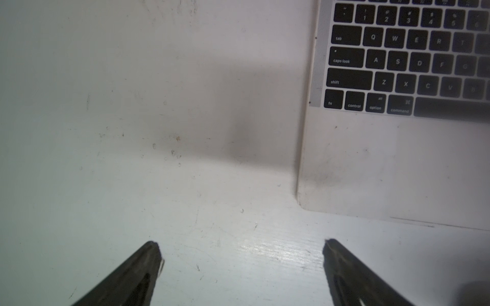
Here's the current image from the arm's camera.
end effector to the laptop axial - 3.1 in
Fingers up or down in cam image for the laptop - up
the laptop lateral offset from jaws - 5.6 in right
